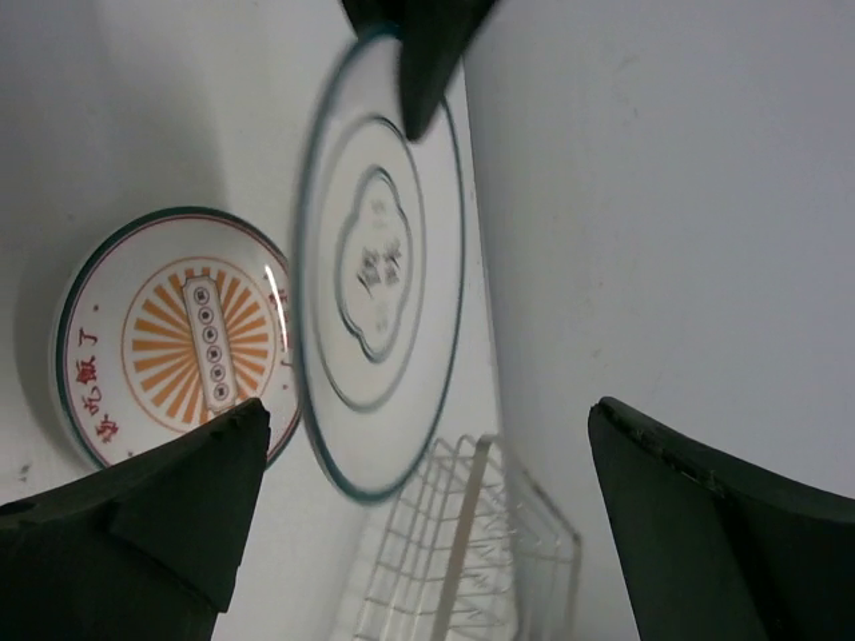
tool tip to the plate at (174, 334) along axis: 12 cm.
